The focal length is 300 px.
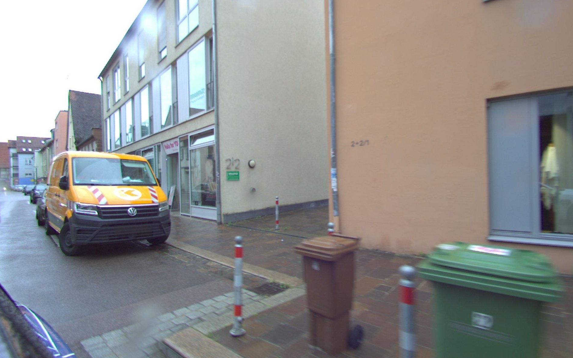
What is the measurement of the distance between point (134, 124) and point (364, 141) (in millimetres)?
15874

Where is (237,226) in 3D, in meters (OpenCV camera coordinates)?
(-1.58, 1.51, 9.76)

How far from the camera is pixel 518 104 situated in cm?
479

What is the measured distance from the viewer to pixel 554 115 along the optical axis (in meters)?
5.03

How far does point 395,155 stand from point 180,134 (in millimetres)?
8953

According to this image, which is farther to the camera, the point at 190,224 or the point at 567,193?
the point at 190,224

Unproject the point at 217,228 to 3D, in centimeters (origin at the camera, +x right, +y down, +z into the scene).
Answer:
(-219, 152, 961)

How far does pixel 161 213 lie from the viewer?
22.1 ft

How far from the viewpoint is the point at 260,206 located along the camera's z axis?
34.6 feet

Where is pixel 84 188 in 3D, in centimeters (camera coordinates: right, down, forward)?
(-420, 18, 625)

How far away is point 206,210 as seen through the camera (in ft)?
34.7

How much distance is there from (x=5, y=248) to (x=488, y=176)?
33.8 ft

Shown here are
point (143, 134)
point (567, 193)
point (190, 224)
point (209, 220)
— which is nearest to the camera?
point (567, 193)

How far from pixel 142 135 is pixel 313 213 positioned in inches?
417

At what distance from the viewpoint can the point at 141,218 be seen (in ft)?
21.4

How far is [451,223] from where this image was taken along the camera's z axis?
5.25 meters

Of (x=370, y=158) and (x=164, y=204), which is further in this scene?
(x=164, y=204)

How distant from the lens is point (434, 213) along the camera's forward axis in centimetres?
542

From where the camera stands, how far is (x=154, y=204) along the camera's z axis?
6.66 m

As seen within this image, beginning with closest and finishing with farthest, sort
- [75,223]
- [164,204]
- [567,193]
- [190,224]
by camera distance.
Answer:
[567,193], [75,223], [164,204], [190,224]

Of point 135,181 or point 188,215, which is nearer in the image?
point 135,181

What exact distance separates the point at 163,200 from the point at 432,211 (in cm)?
561

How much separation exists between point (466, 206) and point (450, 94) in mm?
1895
